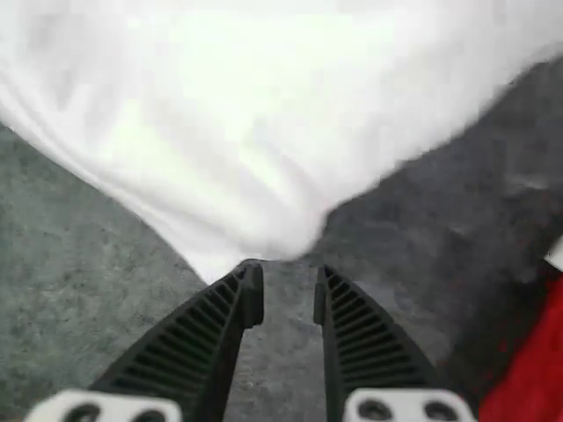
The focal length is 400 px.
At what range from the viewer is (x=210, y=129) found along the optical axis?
0.478 ft

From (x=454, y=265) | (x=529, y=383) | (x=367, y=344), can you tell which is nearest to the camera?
(x=367, y=344)

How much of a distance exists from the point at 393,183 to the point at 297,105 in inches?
1.90

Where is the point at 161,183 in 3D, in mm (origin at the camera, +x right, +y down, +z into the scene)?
(-47, -10, 146)

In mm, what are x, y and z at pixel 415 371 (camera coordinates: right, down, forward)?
(27, 34, 85)

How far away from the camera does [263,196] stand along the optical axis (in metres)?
0.151

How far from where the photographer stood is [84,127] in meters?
0.142

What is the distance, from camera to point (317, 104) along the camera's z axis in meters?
0.146

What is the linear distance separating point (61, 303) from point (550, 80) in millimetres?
211

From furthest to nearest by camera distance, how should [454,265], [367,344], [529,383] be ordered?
1. [454,265]
2. [529,383]
3. [367,344]

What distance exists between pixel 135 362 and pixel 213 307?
0.025m

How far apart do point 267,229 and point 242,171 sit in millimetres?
24

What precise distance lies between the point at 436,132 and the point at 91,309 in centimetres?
15.6

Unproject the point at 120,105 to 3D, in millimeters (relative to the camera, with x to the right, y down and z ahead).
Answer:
(-60, -38, 142)

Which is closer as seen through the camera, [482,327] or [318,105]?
[318,105]

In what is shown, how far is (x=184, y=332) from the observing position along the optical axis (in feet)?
0.310

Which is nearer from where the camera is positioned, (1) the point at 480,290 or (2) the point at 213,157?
(2) the point at 213,157

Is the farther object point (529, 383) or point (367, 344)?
point (529, 383)

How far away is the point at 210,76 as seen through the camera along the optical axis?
0.141m

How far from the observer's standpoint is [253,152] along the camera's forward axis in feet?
0.487

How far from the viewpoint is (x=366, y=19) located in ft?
0.453

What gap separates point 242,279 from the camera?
0.396 ft

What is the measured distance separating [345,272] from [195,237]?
0.207ft
